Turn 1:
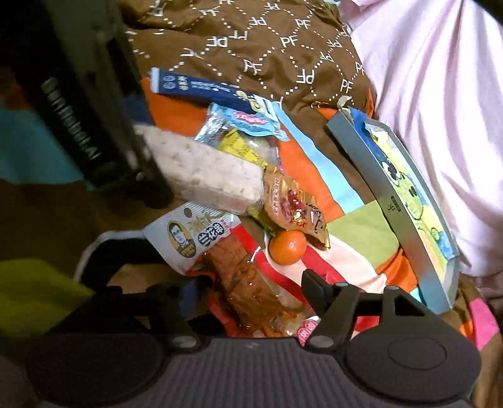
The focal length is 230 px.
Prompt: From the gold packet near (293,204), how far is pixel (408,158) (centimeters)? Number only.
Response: 40.2

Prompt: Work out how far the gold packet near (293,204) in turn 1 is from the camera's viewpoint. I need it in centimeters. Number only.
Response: 21.2

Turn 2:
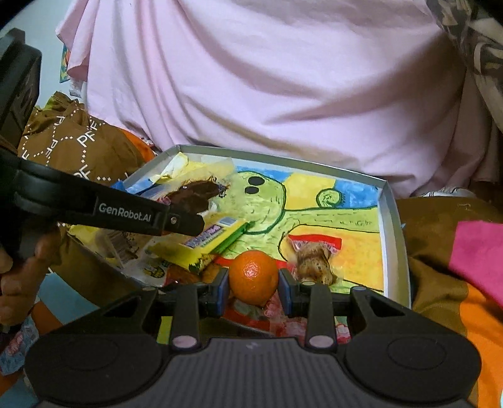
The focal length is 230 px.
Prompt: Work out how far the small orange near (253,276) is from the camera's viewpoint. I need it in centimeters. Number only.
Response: 12.7

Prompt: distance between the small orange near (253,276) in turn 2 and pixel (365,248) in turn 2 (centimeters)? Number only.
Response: 16.0

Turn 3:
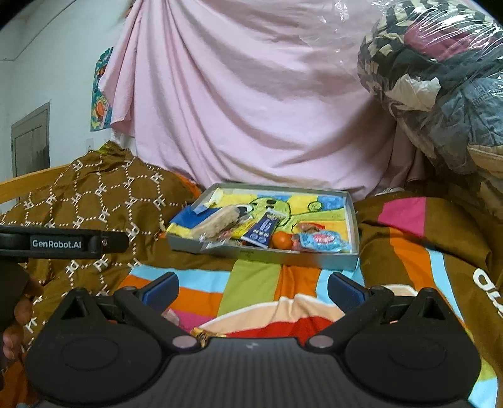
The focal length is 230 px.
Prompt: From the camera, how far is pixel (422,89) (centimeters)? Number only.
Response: 24.8

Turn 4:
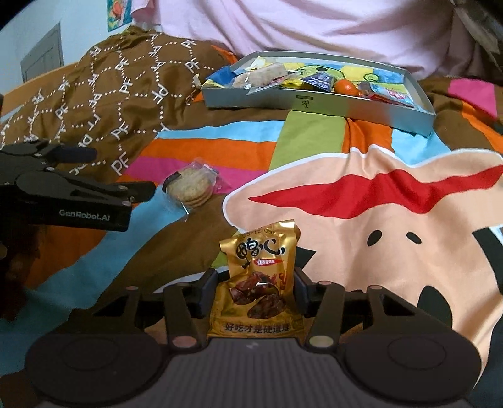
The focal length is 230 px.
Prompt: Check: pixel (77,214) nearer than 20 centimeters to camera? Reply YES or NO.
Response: YES

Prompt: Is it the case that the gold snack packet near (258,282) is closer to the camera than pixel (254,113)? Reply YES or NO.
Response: YES

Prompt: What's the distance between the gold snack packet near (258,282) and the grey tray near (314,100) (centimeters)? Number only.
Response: 24.5

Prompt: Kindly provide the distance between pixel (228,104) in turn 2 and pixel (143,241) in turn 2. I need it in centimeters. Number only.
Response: 24.1

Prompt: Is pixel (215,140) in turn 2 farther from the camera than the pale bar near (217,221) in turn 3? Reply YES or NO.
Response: NO

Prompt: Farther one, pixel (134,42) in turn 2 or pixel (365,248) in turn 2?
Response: pixel (134,42) in turn 2

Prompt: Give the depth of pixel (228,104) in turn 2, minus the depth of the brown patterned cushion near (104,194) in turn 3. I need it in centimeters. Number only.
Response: -13.3

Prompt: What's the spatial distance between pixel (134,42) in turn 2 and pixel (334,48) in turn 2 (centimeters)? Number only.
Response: 35.8

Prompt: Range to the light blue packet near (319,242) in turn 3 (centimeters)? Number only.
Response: 35.4

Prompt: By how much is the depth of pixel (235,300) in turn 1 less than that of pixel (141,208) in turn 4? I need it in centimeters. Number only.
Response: 9.7

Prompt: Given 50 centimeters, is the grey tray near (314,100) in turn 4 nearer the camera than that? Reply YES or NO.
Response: YES

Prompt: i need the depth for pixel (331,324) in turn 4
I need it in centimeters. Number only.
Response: 6.3

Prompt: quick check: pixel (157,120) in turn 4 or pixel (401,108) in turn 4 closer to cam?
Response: pixel (401,108) in turn 4

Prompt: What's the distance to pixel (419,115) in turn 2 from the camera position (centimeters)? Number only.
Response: 26.3

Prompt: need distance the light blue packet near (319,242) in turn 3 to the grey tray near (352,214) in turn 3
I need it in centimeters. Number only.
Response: 13.9

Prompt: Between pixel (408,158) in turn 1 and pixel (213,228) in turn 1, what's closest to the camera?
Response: pixel (213,228) in turn 1

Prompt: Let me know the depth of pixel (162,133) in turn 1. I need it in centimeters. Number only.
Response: 13.2

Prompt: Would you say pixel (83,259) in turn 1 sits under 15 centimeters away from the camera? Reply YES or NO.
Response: YES

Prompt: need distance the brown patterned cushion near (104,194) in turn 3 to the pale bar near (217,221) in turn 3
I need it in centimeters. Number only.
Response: 28.6

